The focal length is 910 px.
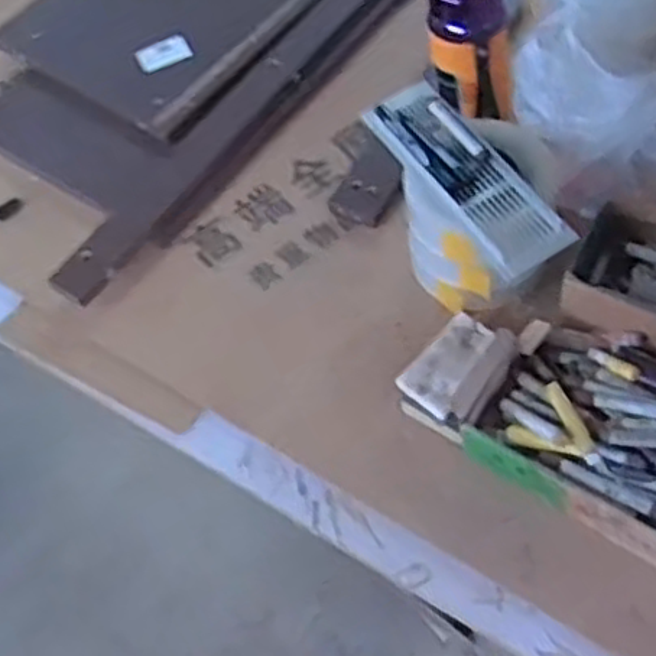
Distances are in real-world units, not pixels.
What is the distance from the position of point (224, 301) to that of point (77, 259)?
0.527 feet

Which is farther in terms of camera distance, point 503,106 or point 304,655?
point 304,655

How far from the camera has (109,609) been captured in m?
1.41

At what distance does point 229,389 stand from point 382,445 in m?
0.16

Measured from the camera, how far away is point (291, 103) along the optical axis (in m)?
1.08

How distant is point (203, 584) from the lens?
1395 millimetres

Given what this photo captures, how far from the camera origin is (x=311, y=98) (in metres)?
1.08

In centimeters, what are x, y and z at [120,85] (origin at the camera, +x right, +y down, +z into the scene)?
(-25.5, -29.9, 111.9)

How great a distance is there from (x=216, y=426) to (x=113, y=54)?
0.53 meters

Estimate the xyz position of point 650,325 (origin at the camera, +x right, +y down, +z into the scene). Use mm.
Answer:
(287, -2, 798)

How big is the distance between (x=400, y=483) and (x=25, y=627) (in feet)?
2.79

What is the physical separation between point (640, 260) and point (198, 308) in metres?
0.45

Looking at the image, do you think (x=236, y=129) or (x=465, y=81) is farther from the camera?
(x=236, y=129)

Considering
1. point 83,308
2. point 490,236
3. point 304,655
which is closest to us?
point 490,236

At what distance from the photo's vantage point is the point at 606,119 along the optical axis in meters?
0.79

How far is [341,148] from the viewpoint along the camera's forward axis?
41.48 inches

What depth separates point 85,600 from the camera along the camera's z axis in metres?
1.43

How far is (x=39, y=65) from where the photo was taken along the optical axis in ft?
3.83

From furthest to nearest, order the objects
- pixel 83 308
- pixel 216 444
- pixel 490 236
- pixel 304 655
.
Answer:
pixel 304 655 → pixel 83 308 → pixel 216 444 → pixel 490 236

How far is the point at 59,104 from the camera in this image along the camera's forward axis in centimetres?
113.4

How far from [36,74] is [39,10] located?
0.11 metres

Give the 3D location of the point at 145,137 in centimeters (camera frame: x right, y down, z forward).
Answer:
(-21.5, -22.6, 107.7)

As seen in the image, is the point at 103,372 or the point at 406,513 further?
the point at 103,372
